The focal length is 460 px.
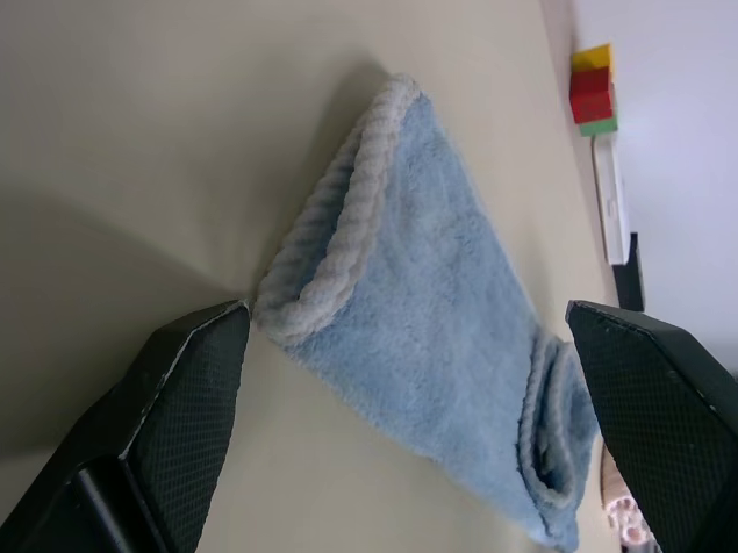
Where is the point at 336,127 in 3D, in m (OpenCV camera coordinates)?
(-0.008, -0.038, 0.116)

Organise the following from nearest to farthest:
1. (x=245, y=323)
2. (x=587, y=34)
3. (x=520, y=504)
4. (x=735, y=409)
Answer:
(x=735, y=409) < (x=245, y=323) < (x=520, y=504) < (x=587, y=34)

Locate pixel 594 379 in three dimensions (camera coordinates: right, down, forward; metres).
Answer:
(0.045, 0.020, 0.090)

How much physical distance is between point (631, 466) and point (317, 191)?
82 millimetres

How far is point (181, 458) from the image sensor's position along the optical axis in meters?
0.065

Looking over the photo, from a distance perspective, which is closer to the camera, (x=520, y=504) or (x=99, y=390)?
(x=99, y=390)

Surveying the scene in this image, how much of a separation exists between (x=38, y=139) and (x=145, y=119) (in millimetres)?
17

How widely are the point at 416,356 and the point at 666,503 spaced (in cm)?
6.9

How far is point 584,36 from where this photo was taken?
55.4cm

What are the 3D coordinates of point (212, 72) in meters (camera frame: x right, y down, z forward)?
(-0.030, -0.039, 0.086)

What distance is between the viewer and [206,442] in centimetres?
7.2

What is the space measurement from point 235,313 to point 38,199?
0.121 feet

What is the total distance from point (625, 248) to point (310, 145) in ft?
2.238

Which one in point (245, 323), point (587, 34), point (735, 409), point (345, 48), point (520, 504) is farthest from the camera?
point (587, 34)

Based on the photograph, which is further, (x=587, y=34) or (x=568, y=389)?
(x=587, y=34)

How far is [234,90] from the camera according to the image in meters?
0.091

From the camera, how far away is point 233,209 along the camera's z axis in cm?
9.2

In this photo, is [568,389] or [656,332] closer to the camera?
[656,332]

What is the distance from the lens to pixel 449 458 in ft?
0.506

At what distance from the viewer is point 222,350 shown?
3.17 inches

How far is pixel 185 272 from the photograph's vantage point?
84mm

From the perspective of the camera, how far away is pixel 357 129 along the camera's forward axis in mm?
114

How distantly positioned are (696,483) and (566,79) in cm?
48.2
